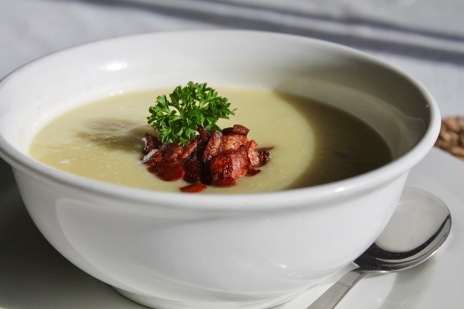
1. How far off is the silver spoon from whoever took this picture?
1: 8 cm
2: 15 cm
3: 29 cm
3: 29 cm
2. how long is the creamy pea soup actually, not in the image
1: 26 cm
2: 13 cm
2: 13 cm
